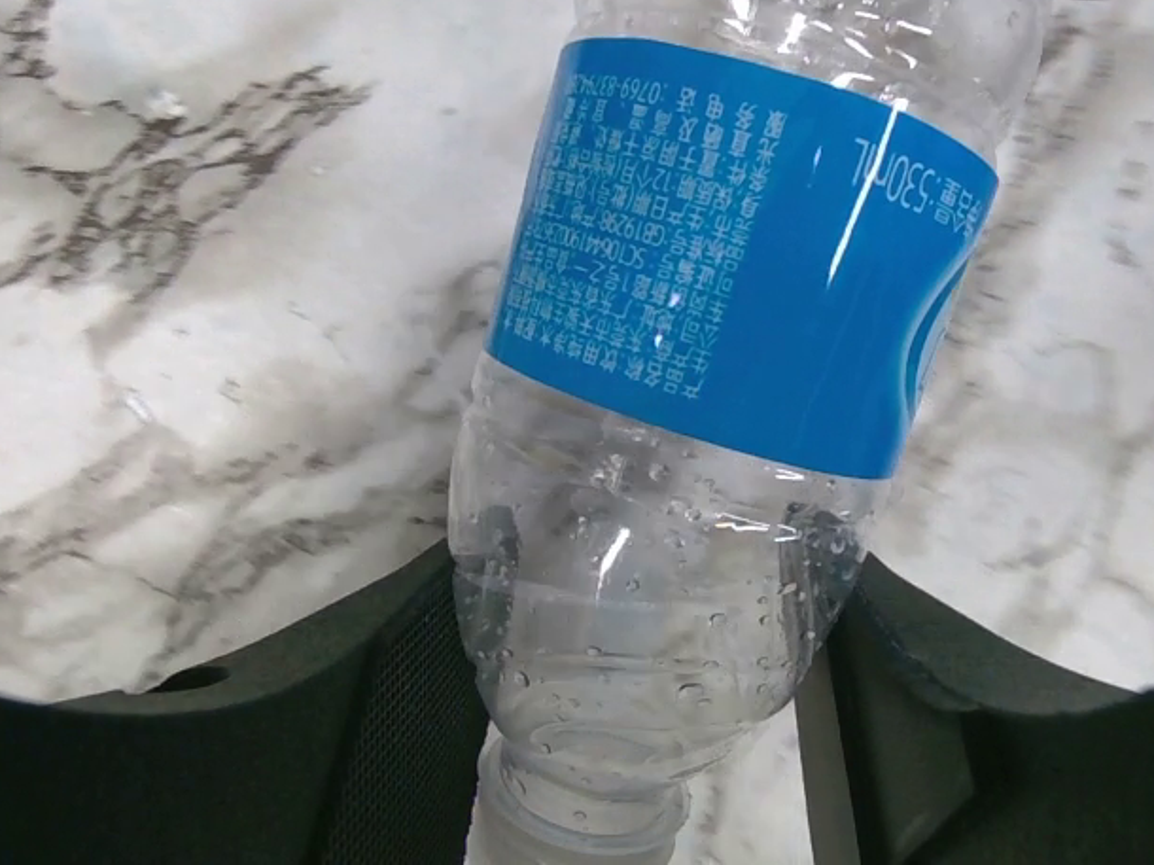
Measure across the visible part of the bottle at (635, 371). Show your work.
Physical size ≈ 4.9 cm
Endpoints: (490, 333), (901, 442)
Apparent size = √((901 − 490)² + (442 − 333)²) = 425 px
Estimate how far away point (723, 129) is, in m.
0.082
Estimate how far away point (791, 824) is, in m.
0.208
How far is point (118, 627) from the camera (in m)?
0.161
